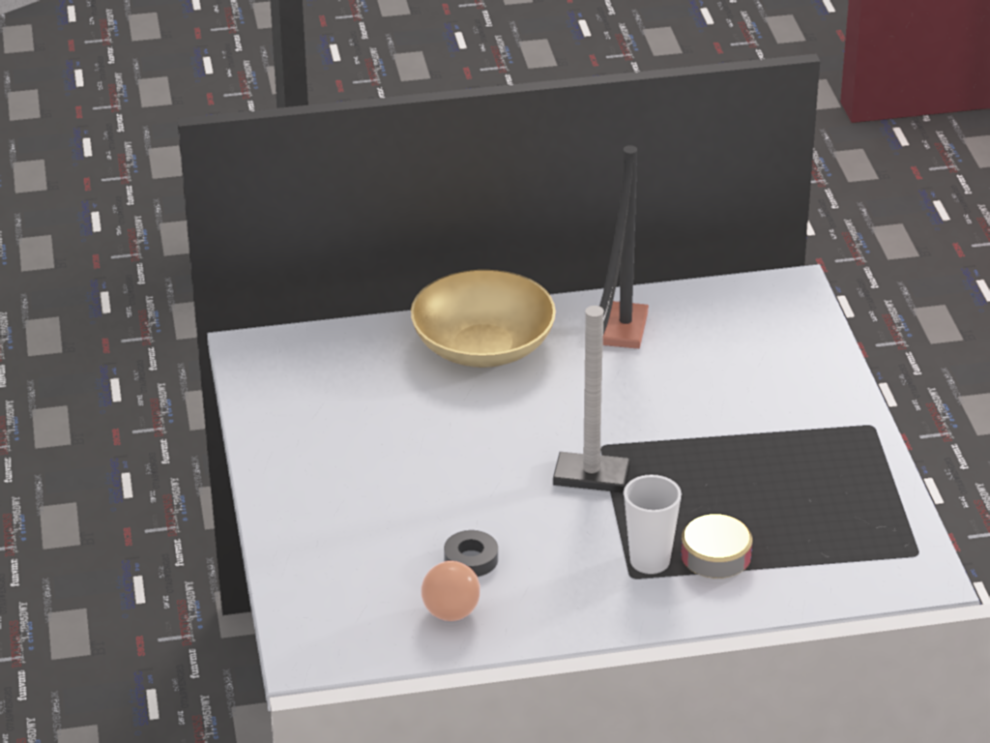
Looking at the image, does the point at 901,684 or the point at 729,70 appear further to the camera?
the point at 729,70

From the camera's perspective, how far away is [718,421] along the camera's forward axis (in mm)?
3575

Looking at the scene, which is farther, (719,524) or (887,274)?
(887,274)

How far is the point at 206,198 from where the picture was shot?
3723 mm

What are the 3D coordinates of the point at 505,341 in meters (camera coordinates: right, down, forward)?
(0.014, -0.041, 3.708)

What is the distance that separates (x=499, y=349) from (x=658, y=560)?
0.486 meters

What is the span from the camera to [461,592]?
3.235 meters

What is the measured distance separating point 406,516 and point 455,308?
0.417 m

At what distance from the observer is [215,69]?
5.434 meters

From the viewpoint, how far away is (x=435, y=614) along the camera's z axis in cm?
325.2

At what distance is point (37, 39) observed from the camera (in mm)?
5530

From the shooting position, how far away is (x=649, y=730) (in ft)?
9.826

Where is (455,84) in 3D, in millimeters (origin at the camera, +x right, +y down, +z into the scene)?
(-76, -559, 5382)

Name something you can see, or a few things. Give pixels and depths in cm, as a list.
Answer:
- ball (451,590): 323.2 cm
- bowl (482,317): 374.8 cm

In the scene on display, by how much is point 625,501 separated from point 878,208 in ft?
6.147

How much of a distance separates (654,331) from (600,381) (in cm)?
36.0

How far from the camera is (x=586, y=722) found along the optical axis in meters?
2.970

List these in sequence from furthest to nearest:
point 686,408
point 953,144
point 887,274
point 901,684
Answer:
point 953,144 → point 887,274 → point 686,408 → point 901,684
